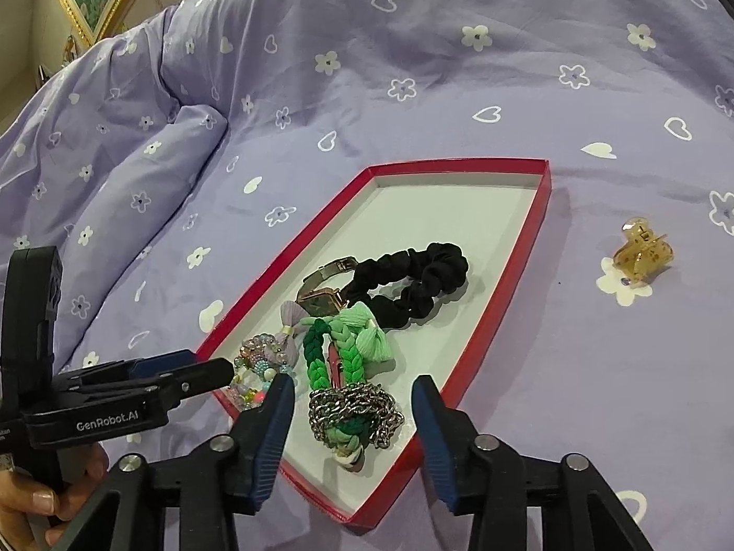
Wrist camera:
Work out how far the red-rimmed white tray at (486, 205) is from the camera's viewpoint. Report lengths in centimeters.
The distance between the lens and the red-rimmed white tray at (486, 205) is 25.4 cm.
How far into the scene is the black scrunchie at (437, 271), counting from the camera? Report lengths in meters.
The distance between the lens and the black scrunchie at (437, 271) is 0.202 m.
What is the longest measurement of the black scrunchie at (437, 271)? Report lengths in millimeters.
Measured end to end, the black scrunchie at (437, 271) is approximately 84 mm.
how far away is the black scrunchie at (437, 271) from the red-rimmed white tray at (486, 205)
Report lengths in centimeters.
The actual distance between the red-rimmed white tray at (486, 205) and the black scrunchie at (437, 271) is close to 10.4 cm.
